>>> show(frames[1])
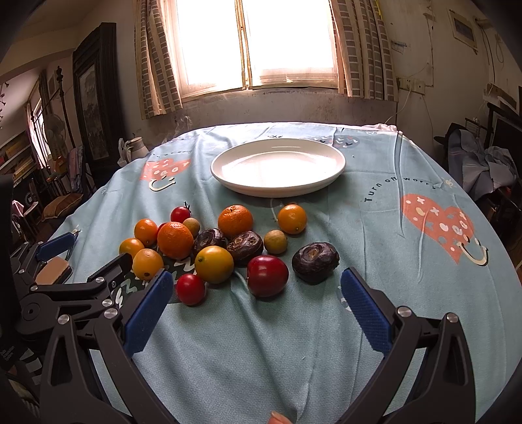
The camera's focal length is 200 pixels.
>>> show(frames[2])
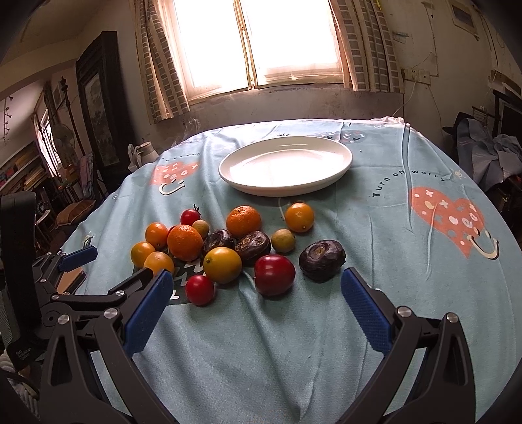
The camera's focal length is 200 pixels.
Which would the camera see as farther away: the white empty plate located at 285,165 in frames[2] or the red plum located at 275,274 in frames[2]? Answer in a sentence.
The white empty plate is more distant.
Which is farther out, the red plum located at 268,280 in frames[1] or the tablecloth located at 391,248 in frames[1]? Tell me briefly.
Probably the tablecloth.
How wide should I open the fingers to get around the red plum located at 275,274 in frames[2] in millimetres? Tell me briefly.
Looks like 37 mm.
